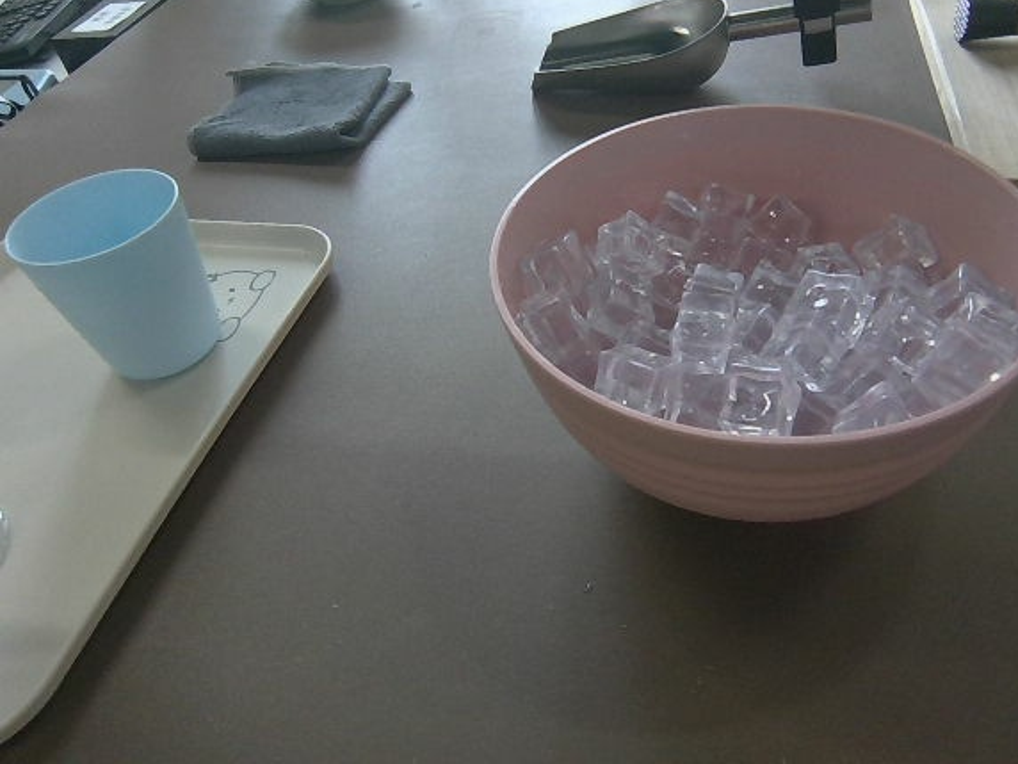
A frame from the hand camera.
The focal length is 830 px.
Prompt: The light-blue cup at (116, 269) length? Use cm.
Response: 10.2

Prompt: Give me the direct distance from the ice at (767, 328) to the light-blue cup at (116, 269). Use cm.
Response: 28.0

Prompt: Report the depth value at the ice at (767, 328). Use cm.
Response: 30.9

